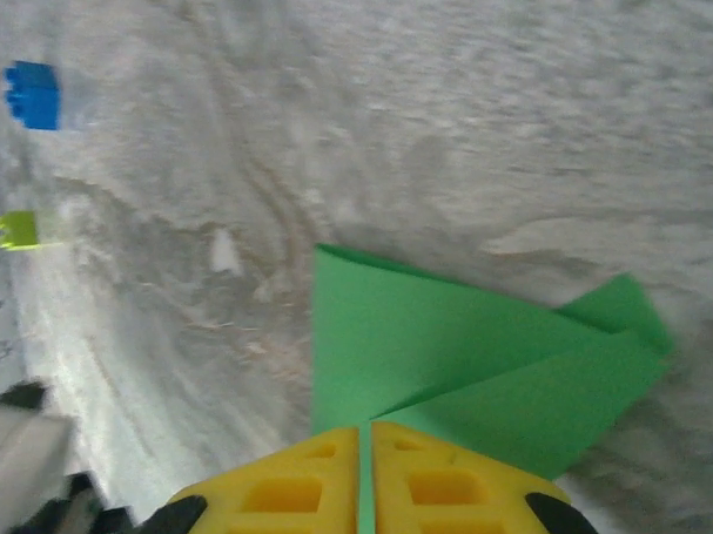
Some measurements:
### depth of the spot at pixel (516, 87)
86mm

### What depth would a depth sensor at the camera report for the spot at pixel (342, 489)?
65mm

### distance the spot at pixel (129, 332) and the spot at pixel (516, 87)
251mm

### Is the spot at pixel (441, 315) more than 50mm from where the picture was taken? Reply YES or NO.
YES

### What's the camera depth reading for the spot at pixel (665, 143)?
70mm

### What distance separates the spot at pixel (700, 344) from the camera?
70mm

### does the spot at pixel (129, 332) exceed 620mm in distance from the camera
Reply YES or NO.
NO

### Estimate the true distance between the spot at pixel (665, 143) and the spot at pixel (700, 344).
32mm

